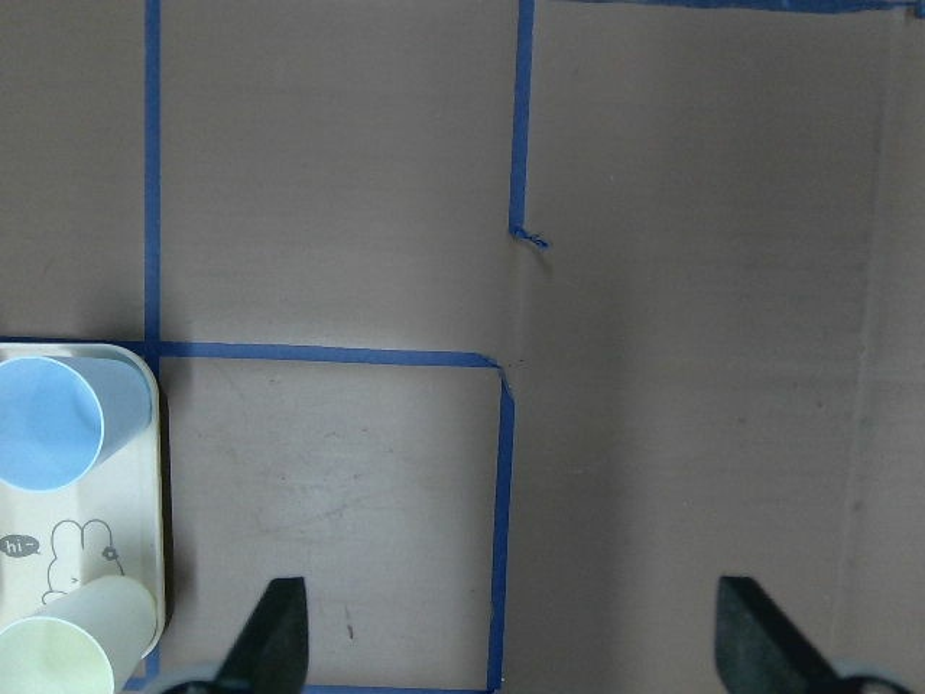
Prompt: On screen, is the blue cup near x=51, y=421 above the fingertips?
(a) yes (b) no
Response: a

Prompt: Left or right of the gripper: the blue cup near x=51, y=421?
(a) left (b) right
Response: a

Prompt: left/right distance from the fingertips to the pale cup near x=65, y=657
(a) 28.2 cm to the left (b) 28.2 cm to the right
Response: a

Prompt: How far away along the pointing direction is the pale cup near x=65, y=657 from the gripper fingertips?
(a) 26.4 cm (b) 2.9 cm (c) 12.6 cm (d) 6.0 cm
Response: a

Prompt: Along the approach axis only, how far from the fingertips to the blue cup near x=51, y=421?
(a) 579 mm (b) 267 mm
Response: b

